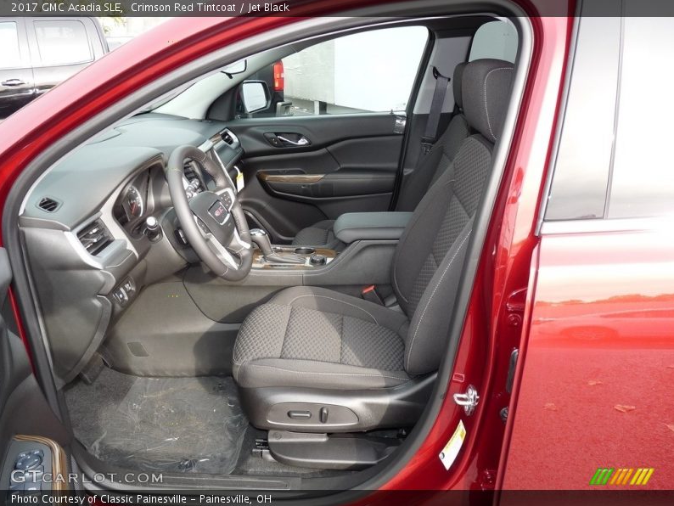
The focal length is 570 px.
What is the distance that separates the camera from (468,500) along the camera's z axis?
4.36 ft

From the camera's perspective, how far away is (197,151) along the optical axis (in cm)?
206

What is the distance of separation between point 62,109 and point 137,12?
654mm

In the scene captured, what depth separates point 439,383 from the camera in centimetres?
133

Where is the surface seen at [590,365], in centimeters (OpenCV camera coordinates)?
(47, 21, 106)

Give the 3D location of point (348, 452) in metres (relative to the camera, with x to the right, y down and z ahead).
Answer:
(0.03, 0.58, 1.68)

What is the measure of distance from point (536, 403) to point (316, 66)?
3014 millimetres

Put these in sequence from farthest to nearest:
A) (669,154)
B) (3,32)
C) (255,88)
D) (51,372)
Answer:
(3,32)
(255,88)
(51,372)
(669,154)

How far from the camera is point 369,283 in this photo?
2312mm

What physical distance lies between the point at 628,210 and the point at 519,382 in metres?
0.38

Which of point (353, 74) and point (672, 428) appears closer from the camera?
point (672, 428)

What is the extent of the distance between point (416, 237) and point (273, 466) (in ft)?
2.98

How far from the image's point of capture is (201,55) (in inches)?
45.2

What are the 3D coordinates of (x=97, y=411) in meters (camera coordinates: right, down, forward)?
(-0.90, 0.60, 2.16)

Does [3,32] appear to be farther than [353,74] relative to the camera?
Yes

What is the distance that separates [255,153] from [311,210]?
1.60 feet

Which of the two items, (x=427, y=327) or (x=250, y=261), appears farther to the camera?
(x=250, y=261)

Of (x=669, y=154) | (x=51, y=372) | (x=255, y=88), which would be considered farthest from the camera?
(x=255, y=88)

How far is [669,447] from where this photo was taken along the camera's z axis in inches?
43.1

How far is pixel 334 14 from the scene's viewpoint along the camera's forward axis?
110 cm

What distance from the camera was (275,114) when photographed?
367cm

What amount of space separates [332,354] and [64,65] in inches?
234

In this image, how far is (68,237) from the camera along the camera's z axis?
1.52 meters
